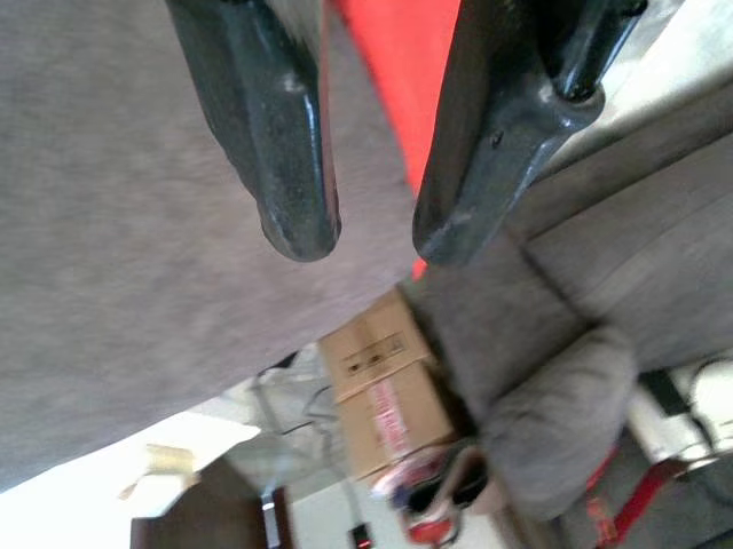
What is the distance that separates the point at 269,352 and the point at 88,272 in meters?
0.12

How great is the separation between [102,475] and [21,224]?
72.8 cm

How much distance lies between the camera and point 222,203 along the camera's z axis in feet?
0.74

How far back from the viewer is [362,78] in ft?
0.82

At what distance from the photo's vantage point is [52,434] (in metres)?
0.30

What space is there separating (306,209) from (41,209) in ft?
0.66

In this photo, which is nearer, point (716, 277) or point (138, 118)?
point (138, 118)

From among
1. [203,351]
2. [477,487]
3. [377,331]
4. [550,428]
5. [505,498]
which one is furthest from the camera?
[377,331]

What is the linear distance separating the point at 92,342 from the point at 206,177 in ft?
0.39

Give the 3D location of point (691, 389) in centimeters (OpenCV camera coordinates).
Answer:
(65.0, 23.7, 91.2)

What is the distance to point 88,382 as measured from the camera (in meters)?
0.27

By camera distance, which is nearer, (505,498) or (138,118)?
(138,118)

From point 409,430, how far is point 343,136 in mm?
813

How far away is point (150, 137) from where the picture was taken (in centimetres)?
20.8

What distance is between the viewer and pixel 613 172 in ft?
2.97

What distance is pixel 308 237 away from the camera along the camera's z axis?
0.284ft

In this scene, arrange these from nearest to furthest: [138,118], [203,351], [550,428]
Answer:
[138,118] < [203,351] < [550,428]

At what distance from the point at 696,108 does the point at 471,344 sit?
0.68 metres

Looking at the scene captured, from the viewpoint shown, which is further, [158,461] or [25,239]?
[158,461]

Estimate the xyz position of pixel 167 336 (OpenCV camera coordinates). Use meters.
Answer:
(-0.117, 0.038, 0.263)

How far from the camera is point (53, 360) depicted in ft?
0.83

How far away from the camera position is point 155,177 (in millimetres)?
215

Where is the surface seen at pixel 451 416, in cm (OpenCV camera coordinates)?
(16.9, 29.7, 93.0)
